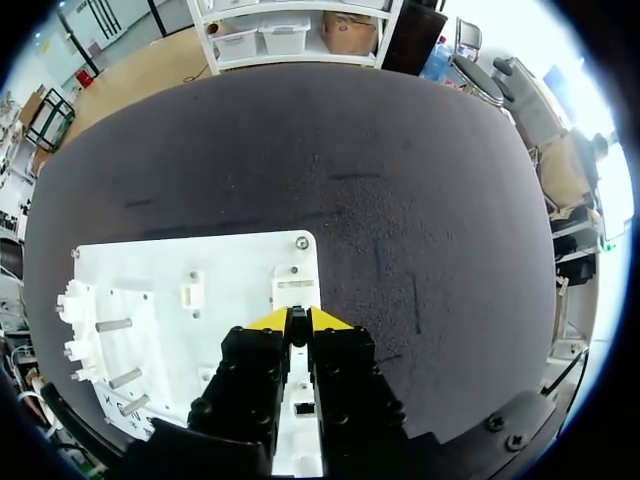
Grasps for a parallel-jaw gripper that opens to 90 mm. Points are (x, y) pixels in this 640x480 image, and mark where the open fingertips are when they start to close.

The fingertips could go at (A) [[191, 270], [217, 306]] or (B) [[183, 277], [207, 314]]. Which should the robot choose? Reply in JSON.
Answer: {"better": "B", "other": "slips"}

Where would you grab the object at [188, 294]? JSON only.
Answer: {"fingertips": [[176, 294], [212, 297]]}

